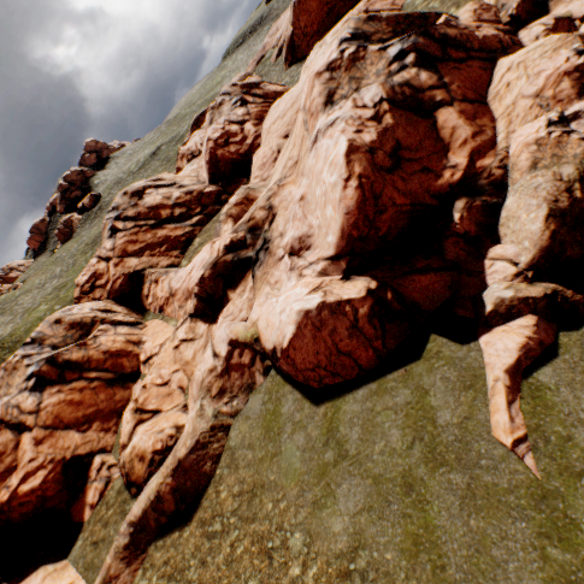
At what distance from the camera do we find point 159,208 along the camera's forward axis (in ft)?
114

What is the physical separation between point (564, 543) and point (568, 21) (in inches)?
795

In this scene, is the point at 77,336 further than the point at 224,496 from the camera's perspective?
Yes

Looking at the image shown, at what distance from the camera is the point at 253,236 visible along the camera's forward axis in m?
22.4

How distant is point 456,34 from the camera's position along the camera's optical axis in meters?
16.6

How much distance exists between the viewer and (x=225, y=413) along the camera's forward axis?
17639 mm

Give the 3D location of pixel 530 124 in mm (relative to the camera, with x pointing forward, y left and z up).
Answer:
(13009, -8025, 5720)

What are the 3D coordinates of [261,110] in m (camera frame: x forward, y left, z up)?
(37.07, 3.11, 18.35)

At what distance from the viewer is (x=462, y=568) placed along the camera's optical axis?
968cm

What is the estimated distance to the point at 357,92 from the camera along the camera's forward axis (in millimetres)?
16904

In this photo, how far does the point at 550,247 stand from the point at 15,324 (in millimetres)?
60875

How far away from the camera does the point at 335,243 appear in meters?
15.6

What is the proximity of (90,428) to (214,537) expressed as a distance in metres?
12.2

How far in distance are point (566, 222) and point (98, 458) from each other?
24.0 m

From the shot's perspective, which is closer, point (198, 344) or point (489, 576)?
point (489, 576)

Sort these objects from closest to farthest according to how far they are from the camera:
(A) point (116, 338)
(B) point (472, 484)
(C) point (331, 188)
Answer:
(B) point (472, 484), (C) point (331, 188), (A) point (116, 338)

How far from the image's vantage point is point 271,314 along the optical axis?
17.0 m

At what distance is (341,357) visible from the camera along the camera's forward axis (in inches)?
571

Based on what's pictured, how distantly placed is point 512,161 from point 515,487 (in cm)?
984

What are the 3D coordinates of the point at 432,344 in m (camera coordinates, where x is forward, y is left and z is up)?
(13.09, -4.56, -1.66)

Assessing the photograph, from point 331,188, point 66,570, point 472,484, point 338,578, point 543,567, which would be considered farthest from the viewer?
point 66,570

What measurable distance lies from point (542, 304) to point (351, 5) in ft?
156
